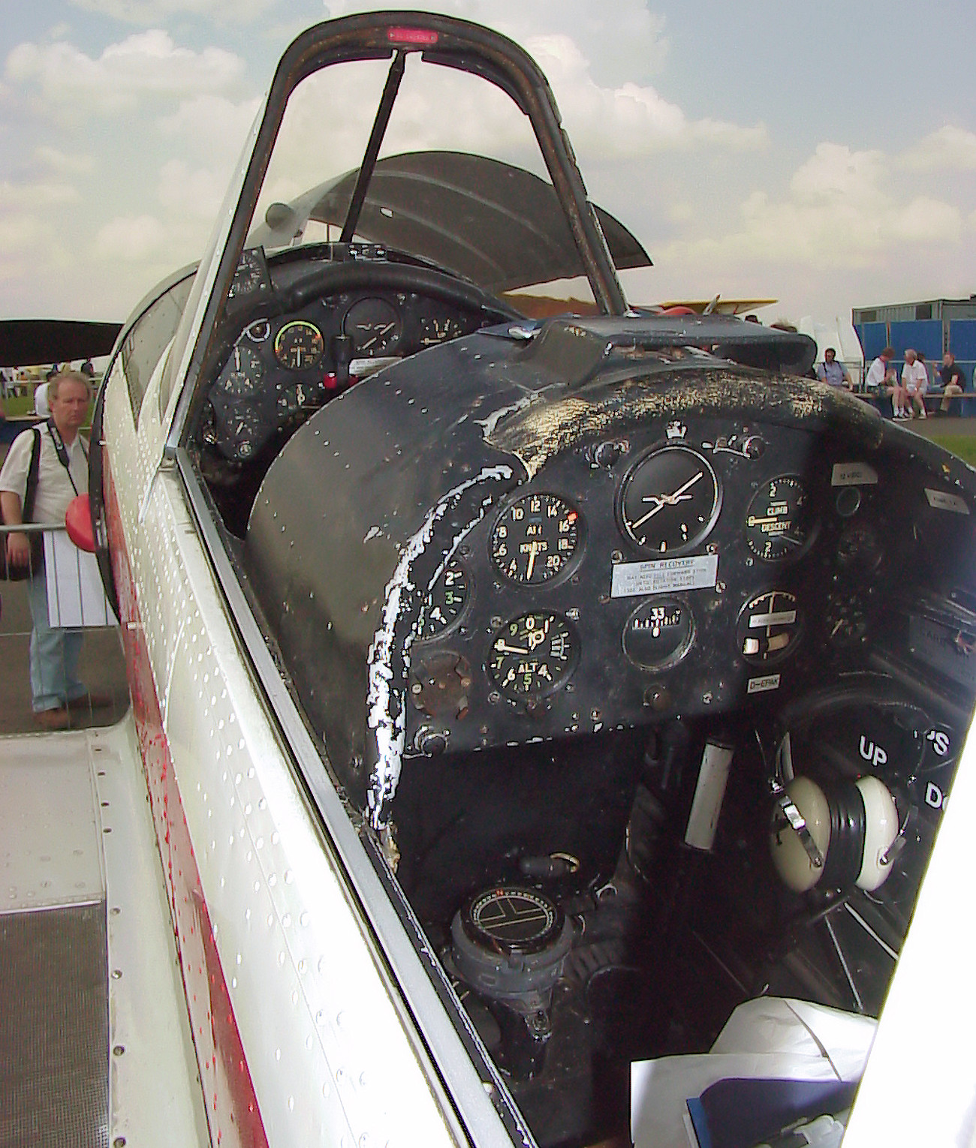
required jaw opening for the circular gauge dial at column 670, row 500 (m):
0.10
the headset ear cup at column 876, row 833 longest dimension (m):
0.10
estimated 3D distance, the circular gauge dial at column 670, row 500 to the headset at column 832, row 831 (m):
0.34
